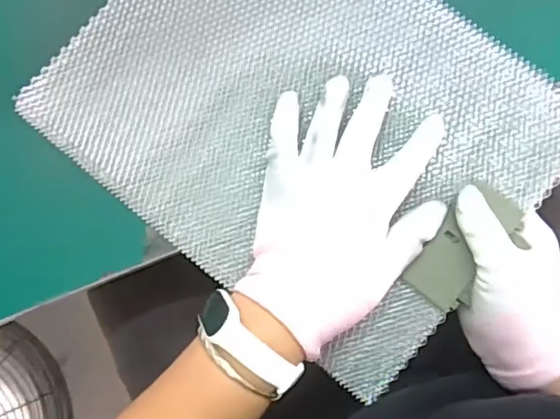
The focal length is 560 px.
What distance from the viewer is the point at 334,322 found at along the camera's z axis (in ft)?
1.129

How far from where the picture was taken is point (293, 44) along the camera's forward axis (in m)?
0.403

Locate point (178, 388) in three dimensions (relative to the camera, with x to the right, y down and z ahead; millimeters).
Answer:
(-56, 102, 333)

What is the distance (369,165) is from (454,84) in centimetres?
8.7

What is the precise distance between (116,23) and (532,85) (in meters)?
0.300

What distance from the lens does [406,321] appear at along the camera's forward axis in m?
0.383

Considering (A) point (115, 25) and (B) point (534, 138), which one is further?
(A) point (115, 25)

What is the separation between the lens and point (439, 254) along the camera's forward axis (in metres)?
0.375

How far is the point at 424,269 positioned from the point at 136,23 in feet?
0.895

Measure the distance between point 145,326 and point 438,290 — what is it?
27.3 centimetres

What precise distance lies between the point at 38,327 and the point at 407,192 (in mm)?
892

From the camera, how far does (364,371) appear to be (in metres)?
0.387

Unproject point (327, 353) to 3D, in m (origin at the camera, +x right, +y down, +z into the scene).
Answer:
(0.035, 0.098, 0.391)

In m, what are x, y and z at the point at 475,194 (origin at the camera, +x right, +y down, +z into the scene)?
(0.130, -0.010, 0.359)

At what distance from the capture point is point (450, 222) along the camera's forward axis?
37.1cm

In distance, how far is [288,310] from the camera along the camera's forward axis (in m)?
0.335

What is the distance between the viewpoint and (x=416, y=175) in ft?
1.206

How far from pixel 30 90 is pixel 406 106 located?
0.266 meters

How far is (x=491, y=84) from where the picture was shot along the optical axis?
37.7 cm

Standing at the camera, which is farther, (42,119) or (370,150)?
(42,119)

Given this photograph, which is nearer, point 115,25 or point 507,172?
point 507,172
